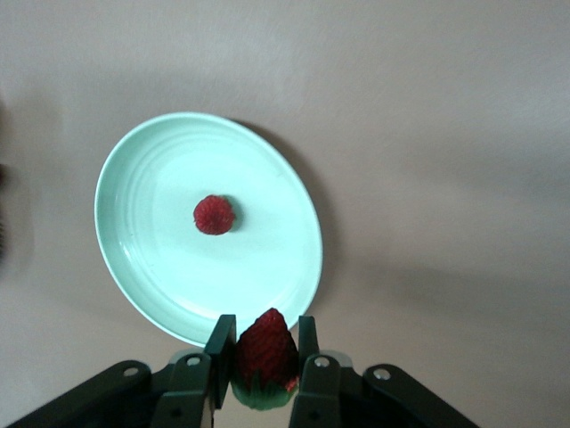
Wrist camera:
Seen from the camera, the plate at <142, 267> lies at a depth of 31 centimeters.
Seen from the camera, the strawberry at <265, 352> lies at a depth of 14 centimeters.
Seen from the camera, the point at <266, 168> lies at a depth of 26 centimeters.
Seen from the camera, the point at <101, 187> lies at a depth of 29 centimeters.
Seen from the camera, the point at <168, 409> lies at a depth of 9 centimeters.
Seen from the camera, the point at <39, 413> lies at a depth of 9 centimeters.
